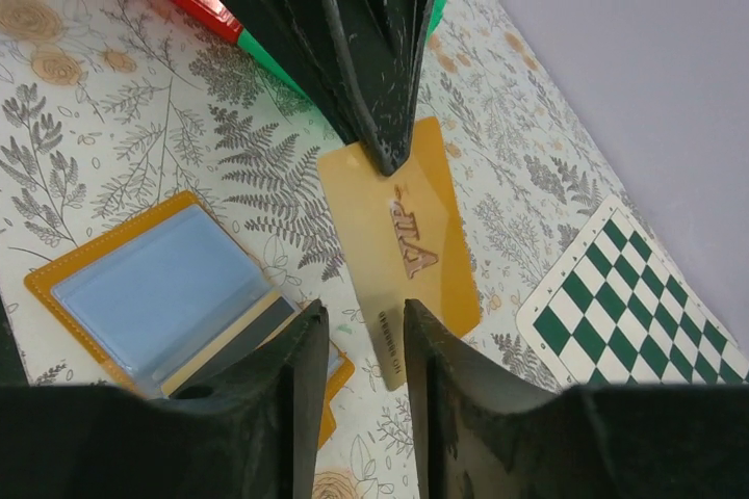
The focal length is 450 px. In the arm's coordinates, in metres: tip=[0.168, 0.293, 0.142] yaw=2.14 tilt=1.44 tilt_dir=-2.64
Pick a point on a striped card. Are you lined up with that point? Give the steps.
Striped card: at (230, 349)
Where the gripper would land if lowered straight down: (364, 309)
Gap right in the image: about -0.018 m
Gap up in the image: about 0.022 m (measured parallel to the ground, though from here the point appears below the landing spot)
Image right, in the arm's axes = (cos(yaw), sin(yaw)) = (cos(2.14), sin(2.14)) = (-0.539, 0.842)
Image up, in the arm's axes = (-sin(yaw), cos(yaw)) = (-0.842, -0.539)
Move = gap right * image right + gap up * image up = -0.018 * (-0.539, 0.842) + 0.022 * (-0.842, -0.539) = (-0.009, -0.027) m
Target = tip + move = (0.168, 0.293) + (-0.009, -0.027) = (0.159, 0.266) m
Distance to move = sqrt((-0.009)^2 + (-0.027)^2) = 0.028 m
Lined up (within 0.02 m)? 0.028 >= 0.02, so no
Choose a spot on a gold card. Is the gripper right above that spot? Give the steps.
Gold card: at (412, 238)
Where the gripper would land if lowered straight down: (364, 309)
Gap right in the image: about 0.011 m
Gap up in the image: about 0.024 m
Image right, in the arm's axes = (cos(yaw), sin(yaw)) = (cos(2.14), sin(2.14)) = (-0.539, 0.842)
Image up, in the arm's axes = (-sin(yaw), cos(yaw)) = (-0.842, -0.539)
Move = gap right * image right + gap up * image up = 0.011 * (-0.539, 0.842) + 0.024 * (-0.842, -0.539) = (-0.026, -0.004) m
Target = tip + move = (0.168, 0.293) + (-0.026, -0.004) = (0.142, 0.289) m
Distance to move = sqrt((-0.026)^2 + (-0.004)^2) = 0.026 m
Lined up (within 0.02 m)? 0.026 >= 0.02, so no
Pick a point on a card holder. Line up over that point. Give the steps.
Card holder: at (161, 297)
Where the gripper would land if lowered straight down: (364, 309)
Gap right in the image: about -0.058 m
Gap up in the image: about 0.044 m
Image right, in the arm's axes = (cos(yaw), sin(yaw)) = (cos(2.14), sin(2.14)) = (-0.539, 0.842)
Image up, in the arm's axes = (-sin(yaw), cos(yaw)) = (-0.842, -0.539)
Move = gap right * image right + gap up * image up = -0.058 * (-0.539, 0.842) + 0.044 * (-0.842, -0.539) = (-0.006, -0.073) m
Target = tip + move = (0.168, 0.293) + (-0.006, -0.073) = (0.162, 0.220) m
Distance to move = sqrt((-0.006)^2 + (-0.073)^2) = 0.073 m
Lined up already (within 0.02 m)? 0.073 >= 0.02, so no
